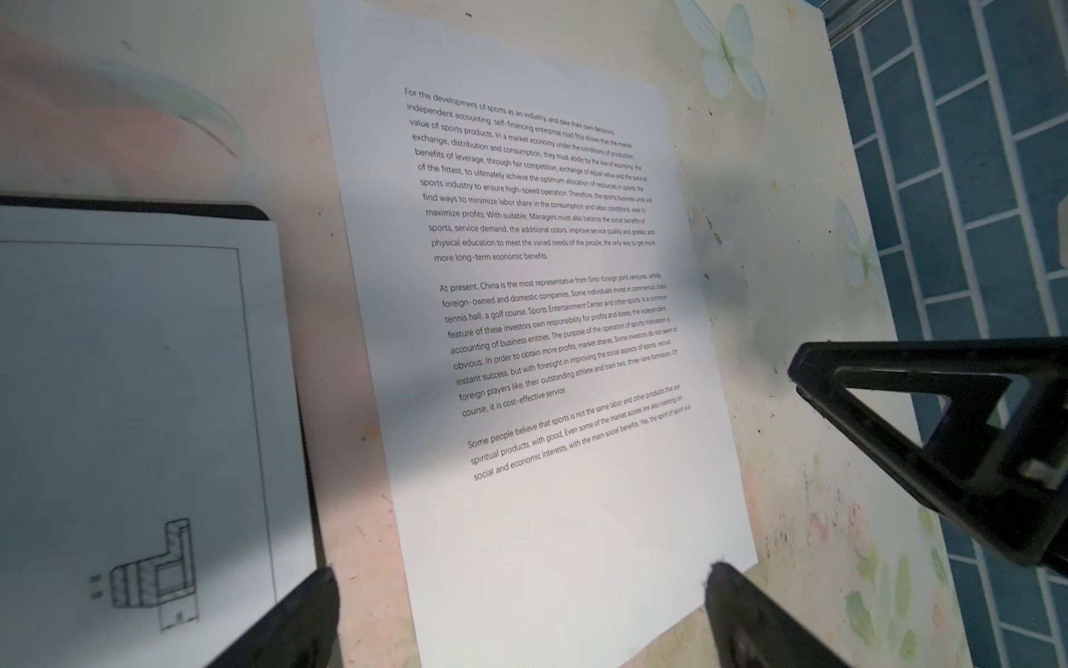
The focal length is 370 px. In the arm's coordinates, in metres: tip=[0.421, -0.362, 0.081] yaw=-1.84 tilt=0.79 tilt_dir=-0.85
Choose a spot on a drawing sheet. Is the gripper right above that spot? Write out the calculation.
Drawing sheet: pixel (145, 405)
Where the gripper would land: (437, 524)
Gap right in the picture ≈ -0.091 m
Gap up in the picture ≈ 0.042 m
Picture right, in the arm's axes = (cos(yaw), sin(yaw)) = (cos(-1.84), sin(-1.84)) = (-0.266, -0.964)
Picture up, in the arm's axes = (-sin(yaw), cos(yaw)) = (0.964, -0.266)
Move = gap right × picture right + gap up × picture up = -0.091 × (-0.266, -0.964) + 0.042 × (0.964, -0.266) = (0.065, 0.077) m
New position = tip + move = (0.421, -0.362) + (0.065, 0.077) = (0.486, -0.285) m
Length of the move = √(0.065² + 0.077²) = 0.101 m
Lined up (within 0.02 m)? 0.101 ≥ 0.02, so no
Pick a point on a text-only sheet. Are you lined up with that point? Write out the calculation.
Text-only sheet: pixel (549, 290)
Where the gripper would land: (437, 524)
Gap right in the picture ≈ 0.053 m
Gap up in the picture ≈ 0.100 m
Picture right, in the arm's axes = (cos(yaw), sin(yaw)) = (cos(-1.84), sin(-1.84)) = (-0.266, -0.964)
Picture up, in the arm's axes = (-sin(yaw), cos(yaw)) = (0.964, -0.266)
Move = gap right × picture right + gap up × picture up = 0.053 × (-0.266, -0.964) + 0.100 × (0.964, -0.266) = (0.082, -0.078) m
New position = tip + move = (0.421, -0.362) + (0.082, -0.078) = (0.503, -0.440) m
Length of the move = √(0.082² + (-0.078)²) = 0.113 m
Lined up (within 0.02 m)? 0.113 ≥ 0.02, so no
